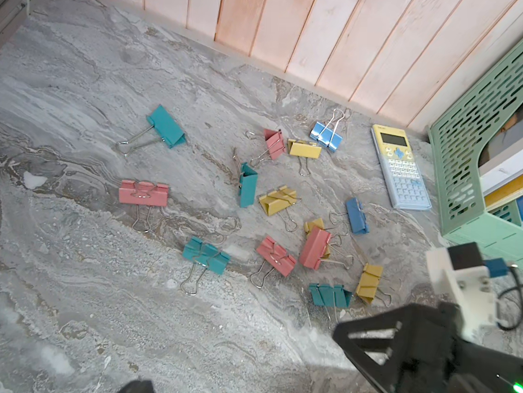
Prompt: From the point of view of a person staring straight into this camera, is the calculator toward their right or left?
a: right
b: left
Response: b

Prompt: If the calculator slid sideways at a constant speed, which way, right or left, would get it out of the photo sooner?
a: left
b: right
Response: b

